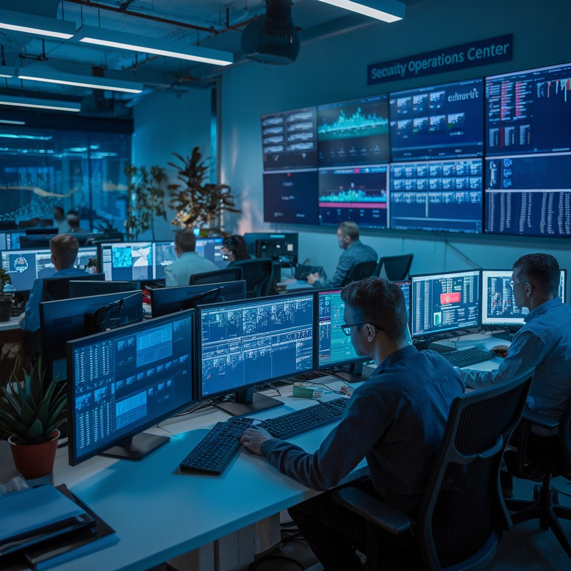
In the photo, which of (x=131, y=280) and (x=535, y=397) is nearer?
(x=535, y=397)

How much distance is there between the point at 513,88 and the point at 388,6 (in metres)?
1.15

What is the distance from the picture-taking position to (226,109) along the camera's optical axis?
807cm

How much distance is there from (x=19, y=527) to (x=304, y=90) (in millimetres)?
6015

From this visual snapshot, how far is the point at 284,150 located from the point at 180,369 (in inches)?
203

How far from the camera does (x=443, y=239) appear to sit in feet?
17.2

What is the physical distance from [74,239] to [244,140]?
13.8 ft

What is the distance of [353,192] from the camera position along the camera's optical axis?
19.6ft

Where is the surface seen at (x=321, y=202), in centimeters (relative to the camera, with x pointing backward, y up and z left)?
(-644, 90, -39)

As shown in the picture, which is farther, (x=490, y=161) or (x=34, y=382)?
(x=490, y=161)

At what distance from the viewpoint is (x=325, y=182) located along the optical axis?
6.35m

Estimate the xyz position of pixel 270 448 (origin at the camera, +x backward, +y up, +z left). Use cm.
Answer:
(-189, -52, 5)

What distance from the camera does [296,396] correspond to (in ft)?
8.29

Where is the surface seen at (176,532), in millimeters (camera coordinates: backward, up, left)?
(-1479, -614, 271)

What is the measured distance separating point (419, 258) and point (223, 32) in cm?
332

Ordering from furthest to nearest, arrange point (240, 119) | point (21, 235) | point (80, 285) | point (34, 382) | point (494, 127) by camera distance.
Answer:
1. point (240, 119)
2. point (21, 235)
3. point (494, 127)
4. point (80, 285)
5. point (34, 382)

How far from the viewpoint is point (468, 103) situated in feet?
15.7

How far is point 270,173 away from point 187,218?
1.40 m

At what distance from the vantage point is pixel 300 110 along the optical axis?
257 inches

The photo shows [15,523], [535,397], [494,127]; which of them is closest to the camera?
[15,523]

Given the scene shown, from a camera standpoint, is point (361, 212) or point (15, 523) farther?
point (361, 212)

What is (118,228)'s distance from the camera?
11.4 meters

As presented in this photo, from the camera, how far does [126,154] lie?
37.6 ft
